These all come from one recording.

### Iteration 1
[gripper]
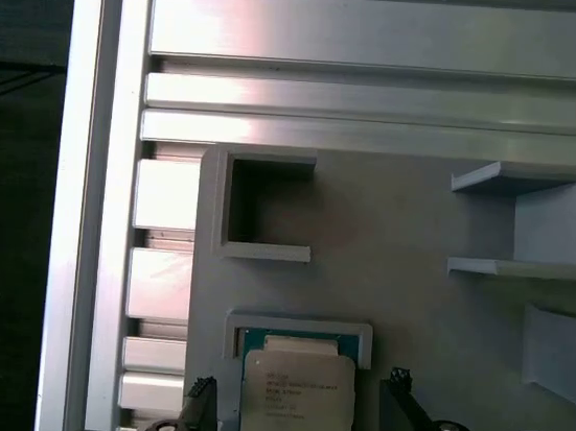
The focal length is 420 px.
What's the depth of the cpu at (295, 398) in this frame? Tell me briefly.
Around 15.6 cm.


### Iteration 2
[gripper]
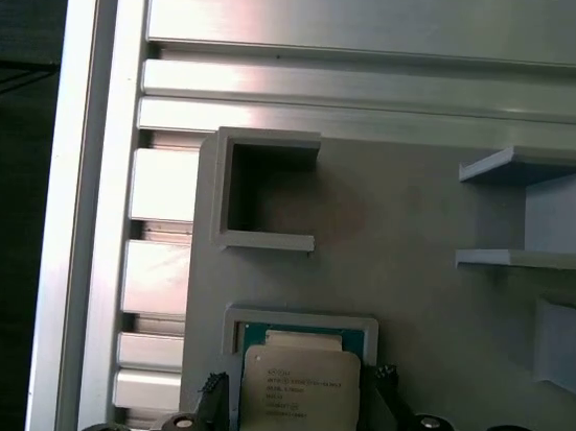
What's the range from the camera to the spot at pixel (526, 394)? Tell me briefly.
About 16.6 cm from the camera.


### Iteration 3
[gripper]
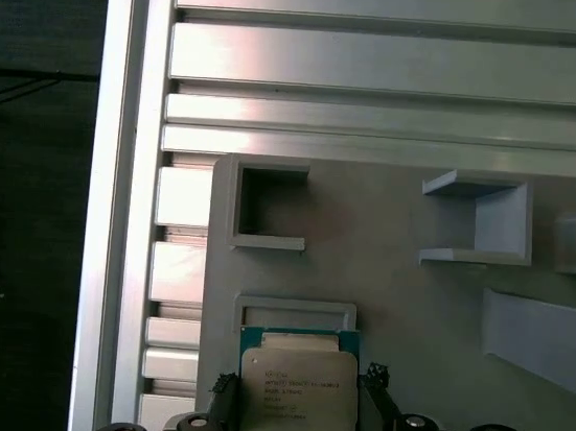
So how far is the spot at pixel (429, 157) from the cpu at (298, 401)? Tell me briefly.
About 14.2 cm apart.


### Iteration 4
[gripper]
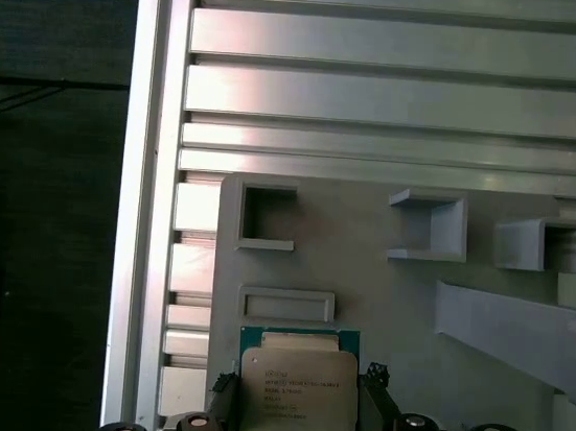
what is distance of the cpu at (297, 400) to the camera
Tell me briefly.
Its depth is about 15.0 cm.

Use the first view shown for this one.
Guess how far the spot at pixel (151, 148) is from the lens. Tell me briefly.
Estimated at 18.8 cm.

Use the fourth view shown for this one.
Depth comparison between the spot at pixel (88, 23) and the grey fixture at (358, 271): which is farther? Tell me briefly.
The spot at pixel (88, 23), I'd say.

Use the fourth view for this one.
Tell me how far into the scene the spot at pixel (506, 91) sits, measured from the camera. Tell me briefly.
The spot at pixel (506, 91) sits about 28.0 cm away.

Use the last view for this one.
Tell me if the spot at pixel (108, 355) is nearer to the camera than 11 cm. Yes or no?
No.

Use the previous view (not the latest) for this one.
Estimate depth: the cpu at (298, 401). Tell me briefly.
Around 14.8 cm.

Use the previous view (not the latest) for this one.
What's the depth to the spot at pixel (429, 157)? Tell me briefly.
It's about 22.2 cm away.

